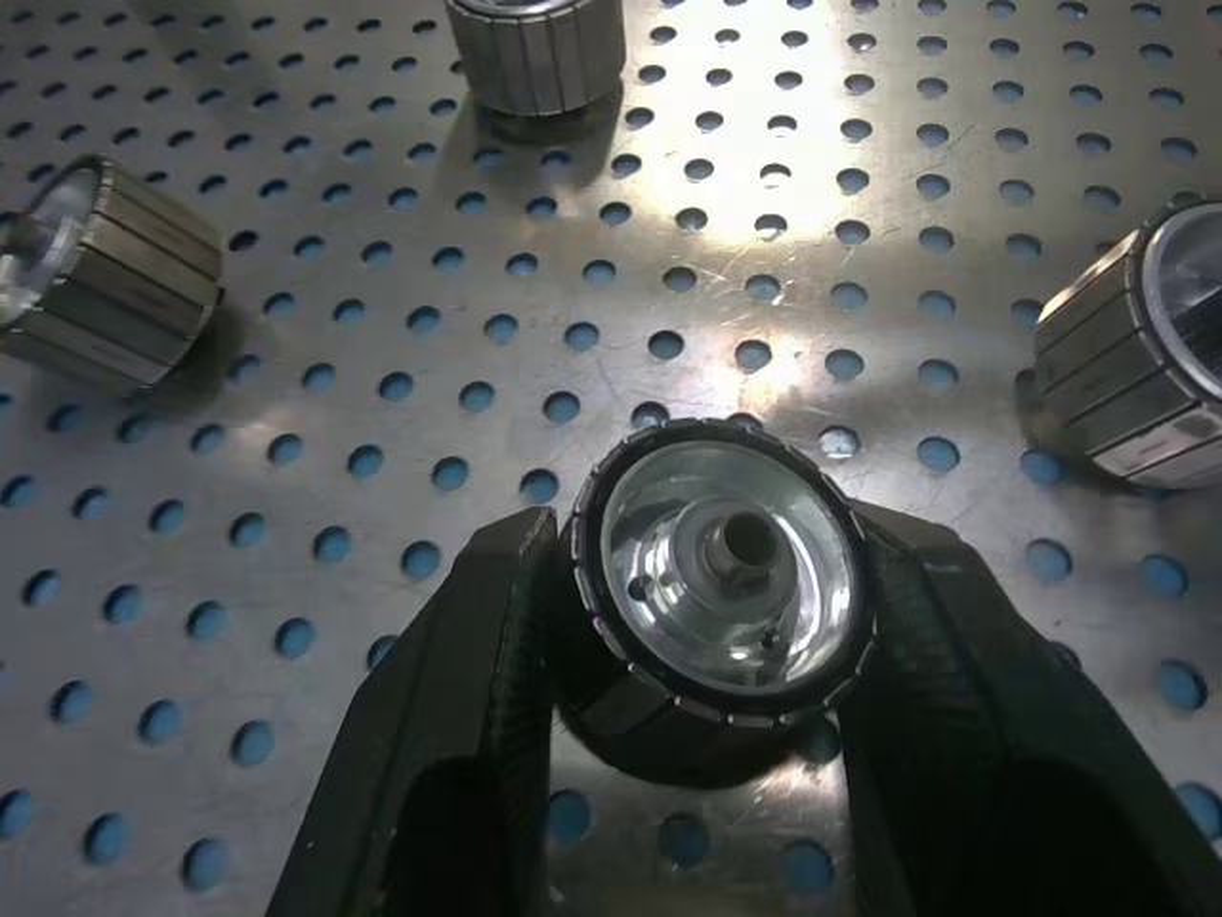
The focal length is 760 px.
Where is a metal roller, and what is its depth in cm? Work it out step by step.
Position in the image: (107, 266)
Endpoints: (50, 368), (160, 193)
Size in the image = √((160 - 50)² + (368 - 193)²) = 207 px
True size ≈ 3.4 cm
Depth = focal length × true size / size in the image = 760 × 3.4 / 207 = 12.5 cm
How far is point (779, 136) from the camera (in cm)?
15.8
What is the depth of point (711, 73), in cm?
17.1
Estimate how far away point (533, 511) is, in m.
0.102
